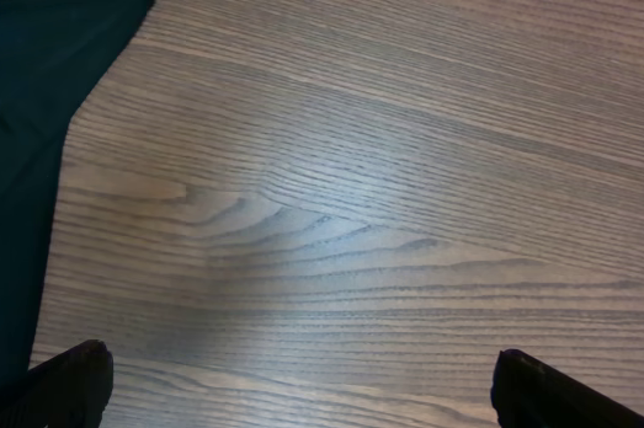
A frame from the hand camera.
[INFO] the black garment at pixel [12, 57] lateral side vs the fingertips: left
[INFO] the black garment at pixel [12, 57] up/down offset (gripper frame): 56 millimeters up
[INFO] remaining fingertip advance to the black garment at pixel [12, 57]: 195 millimeters
